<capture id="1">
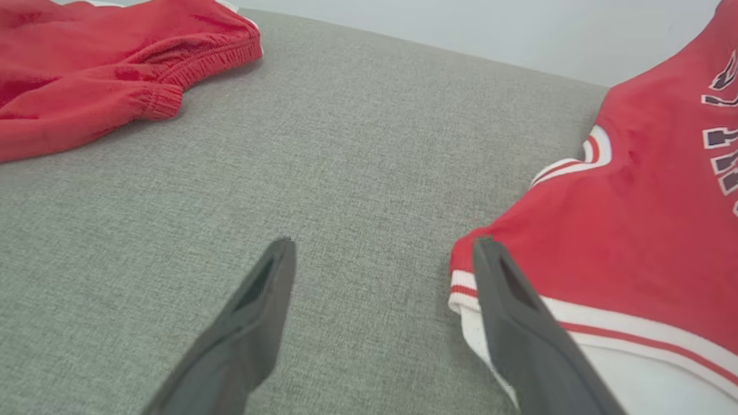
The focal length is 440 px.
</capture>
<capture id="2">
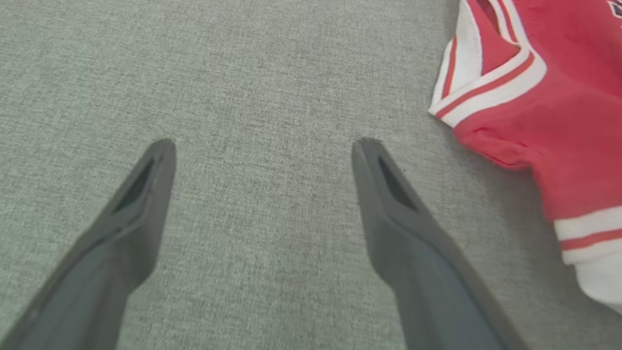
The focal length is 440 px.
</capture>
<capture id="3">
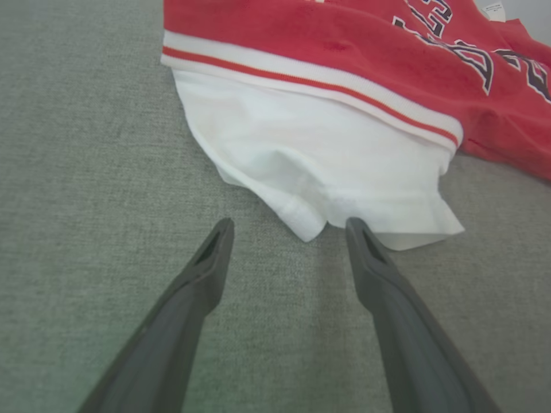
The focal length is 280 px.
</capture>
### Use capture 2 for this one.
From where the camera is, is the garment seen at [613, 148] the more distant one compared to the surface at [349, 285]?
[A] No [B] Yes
B

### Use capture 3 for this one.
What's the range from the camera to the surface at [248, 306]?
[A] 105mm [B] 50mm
A

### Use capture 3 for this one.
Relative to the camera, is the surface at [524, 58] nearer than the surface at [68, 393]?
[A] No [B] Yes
A

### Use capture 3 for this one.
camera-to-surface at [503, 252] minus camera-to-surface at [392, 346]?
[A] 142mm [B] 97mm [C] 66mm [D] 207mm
C

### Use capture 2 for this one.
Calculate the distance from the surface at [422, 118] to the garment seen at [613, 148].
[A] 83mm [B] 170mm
A

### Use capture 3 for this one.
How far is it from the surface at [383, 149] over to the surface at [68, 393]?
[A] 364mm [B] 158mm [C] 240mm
B

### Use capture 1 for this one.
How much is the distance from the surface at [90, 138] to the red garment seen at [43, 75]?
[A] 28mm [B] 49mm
B

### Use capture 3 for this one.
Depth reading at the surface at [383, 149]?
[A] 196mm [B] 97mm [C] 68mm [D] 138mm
D

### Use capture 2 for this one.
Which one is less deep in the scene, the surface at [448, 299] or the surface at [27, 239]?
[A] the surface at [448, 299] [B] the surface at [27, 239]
A

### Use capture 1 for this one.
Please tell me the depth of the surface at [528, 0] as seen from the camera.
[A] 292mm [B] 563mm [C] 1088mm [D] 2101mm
B

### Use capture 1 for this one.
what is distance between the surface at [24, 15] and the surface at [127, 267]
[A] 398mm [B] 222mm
B

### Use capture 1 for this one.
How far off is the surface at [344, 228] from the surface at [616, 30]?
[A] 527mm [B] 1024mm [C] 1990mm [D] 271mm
A

